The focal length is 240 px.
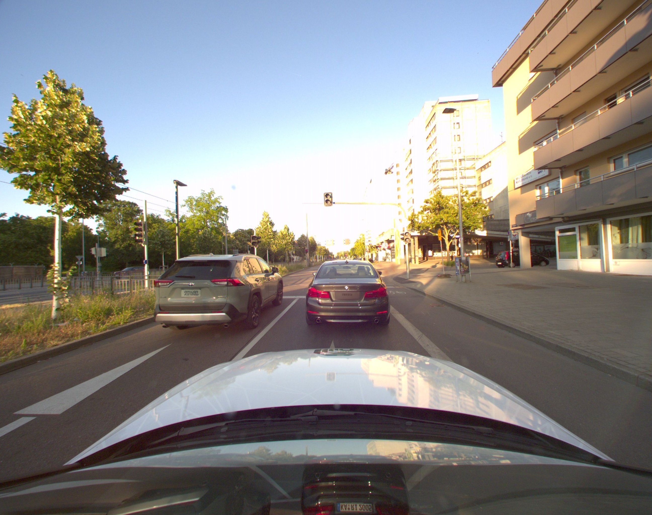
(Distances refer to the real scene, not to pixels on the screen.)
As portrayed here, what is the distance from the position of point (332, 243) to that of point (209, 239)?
43.3 m

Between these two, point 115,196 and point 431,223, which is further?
point 431,223

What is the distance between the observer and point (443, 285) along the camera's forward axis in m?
11.0

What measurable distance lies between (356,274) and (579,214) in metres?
15.0

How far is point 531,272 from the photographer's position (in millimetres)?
13784

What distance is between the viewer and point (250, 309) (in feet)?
16.7

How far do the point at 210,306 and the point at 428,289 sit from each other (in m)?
8.54

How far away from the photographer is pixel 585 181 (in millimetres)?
12808

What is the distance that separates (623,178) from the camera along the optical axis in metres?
9.45

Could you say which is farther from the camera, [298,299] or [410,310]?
[298,299]

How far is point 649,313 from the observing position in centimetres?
489

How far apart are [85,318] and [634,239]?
66.6 feet

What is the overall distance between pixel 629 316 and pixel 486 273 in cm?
1093

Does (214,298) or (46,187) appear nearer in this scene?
(214,298)

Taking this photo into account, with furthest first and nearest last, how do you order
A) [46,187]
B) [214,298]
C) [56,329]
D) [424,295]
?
[424,295]
[46,187]
[56,329]
[214,298]

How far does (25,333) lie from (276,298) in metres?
5.21

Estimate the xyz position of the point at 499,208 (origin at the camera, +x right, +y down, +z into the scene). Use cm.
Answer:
(3229, -896, 4651)

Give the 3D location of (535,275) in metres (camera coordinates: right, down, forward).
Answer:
(10.45, 0.98, 12.43)

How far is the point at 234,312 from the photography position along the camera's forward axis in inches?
182

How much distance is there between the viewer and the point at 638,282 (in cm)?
843

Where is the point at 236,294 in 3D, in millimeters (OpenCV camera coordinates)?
(-1819, 743, 4739)

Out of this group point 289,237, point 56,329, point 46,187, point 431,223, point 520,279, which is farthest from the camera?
point 289,237

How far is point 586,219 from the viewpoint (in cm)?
1270
